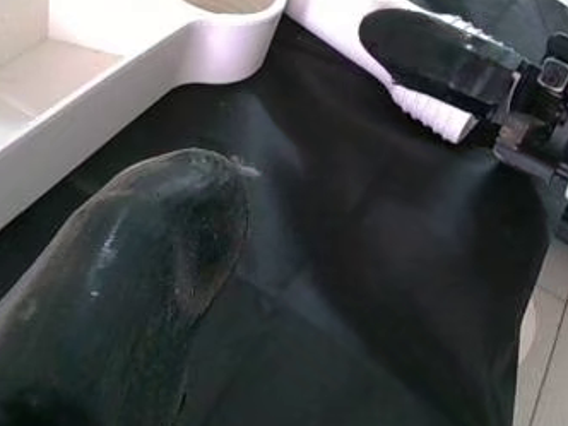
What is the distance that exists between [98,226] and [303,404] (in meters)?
0.17

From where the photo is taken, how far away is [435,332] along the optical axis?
0.25m

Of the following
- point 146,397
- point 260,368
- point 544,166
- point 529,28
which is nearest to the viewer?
point 146,397

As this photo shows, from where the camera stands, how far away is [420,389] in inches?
9.51

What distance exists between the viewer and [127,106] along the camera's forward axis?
10.17 inches

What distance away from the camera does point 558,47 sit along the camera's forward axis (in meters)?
0.28

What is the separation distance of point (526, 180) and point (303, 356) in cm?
15.3

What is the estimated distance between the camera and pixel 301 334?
240 millimetres

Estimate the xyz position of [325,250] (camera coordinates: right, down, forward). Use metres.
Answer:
(0.016, 0.014, 0.265)

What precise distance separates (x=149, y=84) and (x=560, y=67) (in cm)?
16.3

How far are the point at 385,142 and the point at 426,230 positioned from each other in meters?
0.05

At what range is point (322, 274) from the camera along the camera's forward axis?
0.847 ft

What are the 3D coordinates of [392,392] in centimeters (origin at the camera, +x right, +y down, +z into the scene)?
(3.7, 6.0, 23.6)

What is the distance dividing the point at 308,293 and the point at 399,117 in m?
0.11

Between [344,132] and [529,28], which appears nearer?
[344,132]

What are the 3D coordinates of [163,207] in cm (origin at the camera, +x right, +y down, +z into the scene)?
(-1.3, -0.1, 7.8)

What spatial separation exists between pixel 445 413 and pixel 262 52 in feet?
0.53

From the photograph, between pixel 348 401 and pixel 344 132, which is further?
pixel 344 132

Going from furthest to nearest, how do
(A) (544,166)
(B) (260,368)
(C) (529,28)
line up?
1. (C) (529,28)
2. (A) (544,166)
3. (B) (260,368)

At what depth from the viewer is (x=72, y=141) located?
237 millimetres

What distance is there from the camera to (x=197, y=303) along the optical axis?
8.8 centimetres

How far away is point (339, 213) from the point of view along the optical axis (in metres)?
0.28
